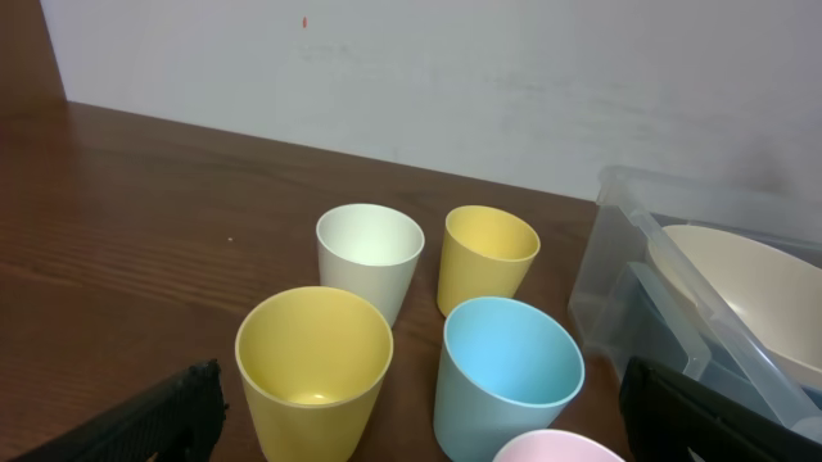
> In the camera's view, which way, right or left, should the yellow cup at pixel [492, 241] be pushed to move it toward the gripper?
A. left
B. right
A. left
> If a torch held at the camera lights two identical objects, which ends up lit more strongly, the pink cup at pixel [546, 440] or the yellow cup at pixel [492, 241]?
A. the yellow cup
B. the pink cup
B. the pink cup
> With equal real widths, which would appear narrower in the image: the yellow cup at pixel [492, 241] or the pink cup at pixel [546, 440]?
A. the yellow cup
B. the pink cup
A. the yellow cup
